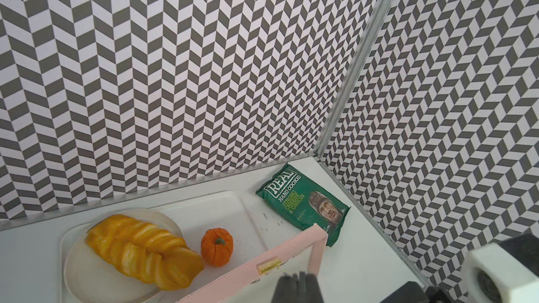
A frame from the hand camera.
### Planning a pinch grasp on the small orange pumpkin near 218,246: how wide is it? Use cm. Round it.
7 cm

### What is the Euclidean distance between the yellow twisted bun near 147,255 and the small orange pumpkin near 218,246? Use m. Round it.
0.14 m

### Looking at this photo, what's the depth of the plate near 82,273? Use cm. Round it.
48 cm

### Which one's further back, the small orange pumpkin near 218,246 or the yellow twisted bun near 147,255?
the small orange pumpkin

